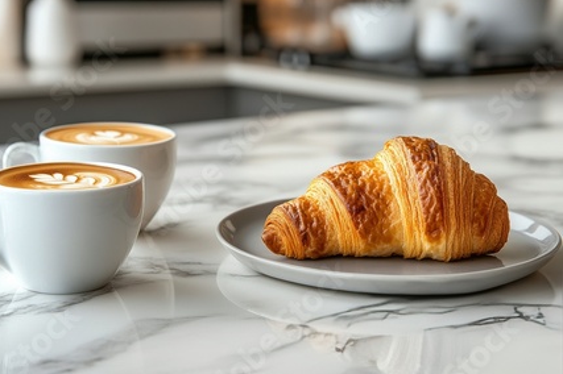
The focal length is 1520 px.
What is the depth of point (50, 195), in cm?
91.1
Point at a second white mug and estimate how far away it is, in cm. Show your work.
Location: (112, 150)
Endpoints: (9, 145), (176, 163)
Span in the image = √((176 - 9)² + (163 - 145)²) = 168 px
Physical span ≈ 11.7 cm
Depth = focal length · physical span / span in the image = 1520 · 11.7 / 168 = 105.9 cm
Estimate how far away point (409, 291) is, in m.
0.929
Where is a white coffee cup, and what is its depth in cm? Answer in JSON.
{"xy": [59, 223], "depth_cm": 91.6}
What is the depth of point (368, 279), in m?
0.919
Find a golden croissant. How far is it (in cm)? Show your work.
Location: (393, 208)
Endpoints: (266, 219), (501, 200)
Span in the image = √((501 - 266)² + (219 - 200)²) = 236 px
Physical span ≈ 14.9 cm
Depth = focal length · physical span / span in the image = 1520 · 14.9 / 236 = 96.0 cm
